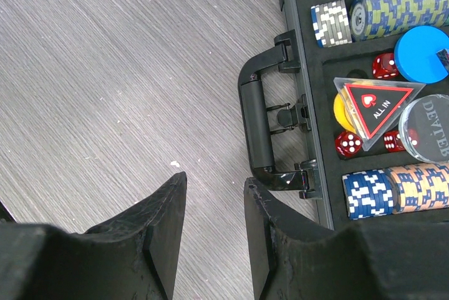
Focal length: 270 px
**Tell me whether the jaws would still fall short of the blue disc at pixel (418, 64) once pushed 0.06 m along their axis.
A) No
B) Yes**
B)

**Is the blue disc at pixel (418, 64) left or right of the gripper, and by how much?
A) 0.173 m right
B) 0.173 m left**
A)

